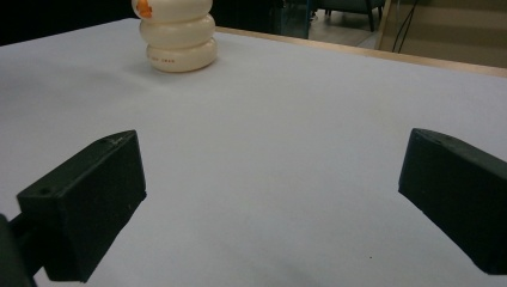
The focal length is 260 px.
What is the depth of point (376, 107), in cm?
26.6
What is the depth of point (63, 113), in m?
0.286
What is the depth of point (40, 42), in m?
0.532
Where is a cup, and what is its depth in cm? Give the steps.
Pixel: (177, 36)
Endpoints: (141, 36), (212, 36)
Apparent size = 212 - 141 = 71 px
Real size ≈ 9.2 cm
Depth = focal length × real size / apparent size = 260 × 9.2 / 71 = 33.7 cm
